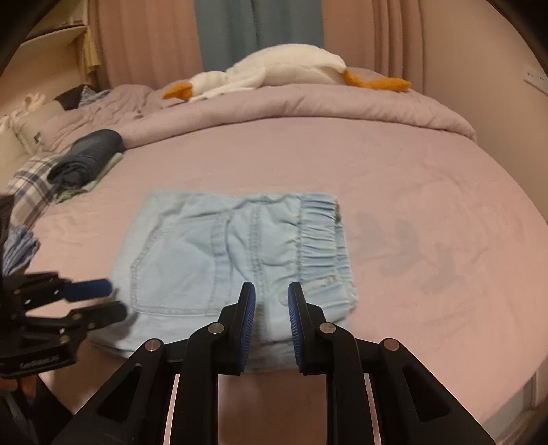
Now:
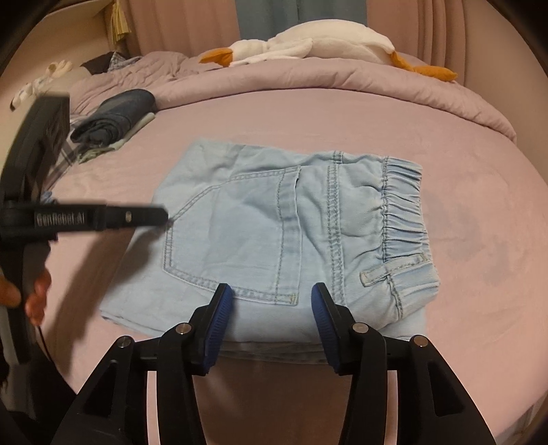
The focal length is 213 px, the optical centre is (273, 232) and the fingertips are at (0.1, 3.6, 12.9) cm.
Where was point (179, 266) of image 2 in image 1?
[141, 299]
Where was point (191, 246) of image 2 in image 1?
[150, 282]
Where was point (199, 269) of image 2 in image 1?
[154, 300]
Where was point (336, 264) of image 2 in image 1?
[260, 288]
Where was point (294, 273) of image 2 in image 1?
[224, 298]
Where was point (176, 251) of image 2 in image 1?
[141, 284]
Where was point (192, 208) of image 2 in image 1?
[152, 250]
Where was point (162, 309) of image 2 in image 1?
[131, 335]
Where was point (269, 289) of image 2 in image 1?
[206, 312]
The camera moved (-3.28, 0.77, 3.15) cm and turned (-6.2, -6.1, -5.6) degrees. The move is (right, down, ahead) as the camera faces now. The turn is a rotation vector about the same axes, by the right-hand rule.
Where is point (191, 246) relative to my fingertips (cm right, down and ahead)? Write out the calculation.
Same point in image 1: (150, 282)
Lens distortion: too large to triangulate
Depth by eye ≈ 14.0 cm
Right of the camera ≈ -5.6 cm
Down from the camera ≈ 1.0 cm
Offset = (right, down, depth) − fingertips = (-5.6, 1.0, 14.0) − (0.1, 3.6, 12.9) = (-5.7, -2.6, 1.1) cm
Is that point where the fingertips would close? no
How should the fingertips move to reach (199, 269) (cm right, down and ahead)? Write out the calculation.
Same point in image 1: (154, 300)
Lens distortion: too large to triangulate
Depth by eye ≈ 13.1 cm
Right of the camera ≈ -4.8 cm
Down from the camera ≈ 2.4 cm
Offset = (right, down, depth) − fingertips = (-4.8, 2.4, 13.1) − (0.1, 3.6, 12.9) = (-4.9, -1.2, 0.2) cm
Is that point where the fingertips would close? maybe
